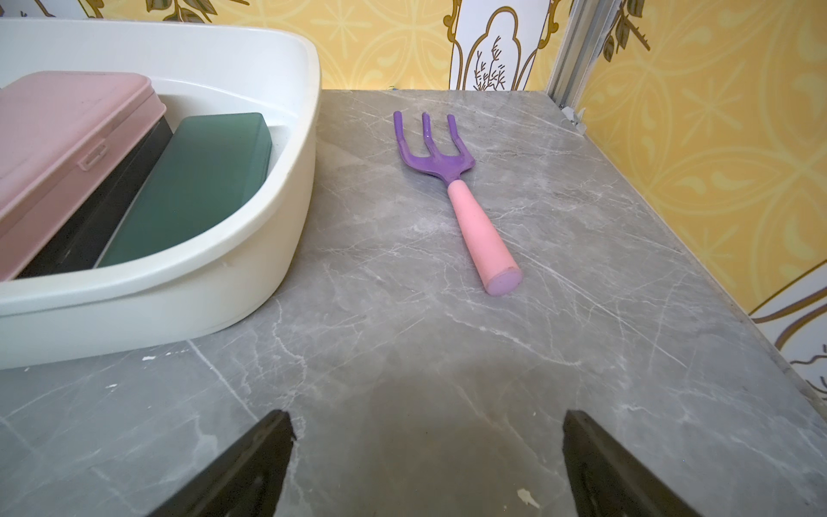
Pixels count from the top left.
breadth of the pink handle:
23 millimeters
the pink handle observed depth:
191 millimeters
sensor-to-green case at (208, 175) distance:
217 millimeters
